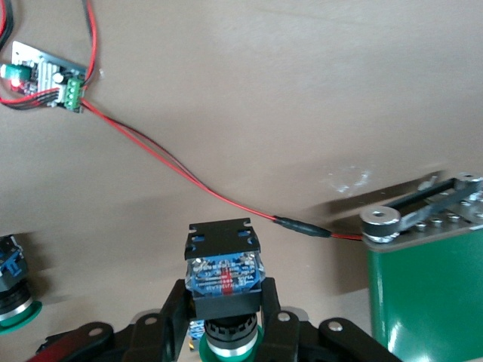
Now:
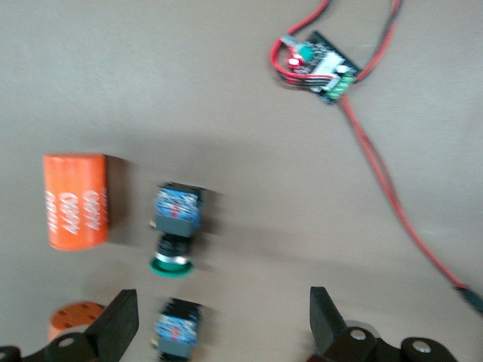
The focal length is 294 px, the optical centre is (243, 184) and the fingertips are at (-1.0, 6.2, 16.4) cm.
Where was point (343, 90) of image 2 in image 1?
[77, 96]
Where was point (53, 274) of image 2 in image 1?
out of view
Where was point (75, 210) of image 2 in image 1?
out of view
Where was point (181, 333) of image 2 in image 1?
out of view
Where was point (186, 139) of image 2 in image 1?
out of view
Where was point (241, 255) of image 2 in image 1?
[85, 274]
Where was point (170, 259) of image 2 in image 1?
[10, 314]
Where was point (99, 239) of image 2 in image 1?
out of view
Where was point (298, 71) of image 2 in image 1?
[28, 90]
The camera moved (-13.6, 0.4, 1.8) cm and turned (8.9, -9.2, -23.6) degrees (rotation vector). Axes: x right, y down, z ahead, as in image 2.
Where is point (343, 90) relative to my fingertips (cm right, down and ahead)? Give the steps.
Same point in image 1: (77, 96)
Lens distortion: small
Corrected for the turn = (77, 96) rotated by (-8.9, 9.2, 23.6) degrees = (173, 103)
Shift in x = 173 - 343 = -170 px
Pixels from centre = 173 - 243 = -70 px
Depth = (focal length * move right - pixels from centre * move ahead) / shift = (294 * (-13.6) - (-70) * 1.8) / (-170) = (-3998.4 - (-126)) / (-170) = -3872.4 / (-170) = 22.8 cm
Right of the camera = (x - centre x) * depth / focal length = (343 - 243) * 22.8 / 294 = 7.8 cm
Down from the camera = (y - centre y) * depth / focal length = (90 - 184) * 22.8 / 294 = -7.3 cm
Offset = (right, down, depth) - fingertips = (7.8, -7.3, 22.8) - (-1.0, 6.2, 16.4) = (8.8, -13.5, 6.4) cm
Would the fingertips close on that exact spot? no
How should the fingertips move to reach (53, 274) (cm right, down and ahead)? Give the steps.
Same point in image 1: out of view, so can't triangulate
Depth ~ 30.8 cm
Right of the camera ~ -20.2 cm
Down from the camera ~ 9.6 cm
Offset = (right, down, depth) - fingertips = (-20.2, 9.6, 30.8) - (-1.0, 6.2, 16.4) = (-19.2, 3.4, 14.4) cm
Would the fingertips close on that exact spot? no
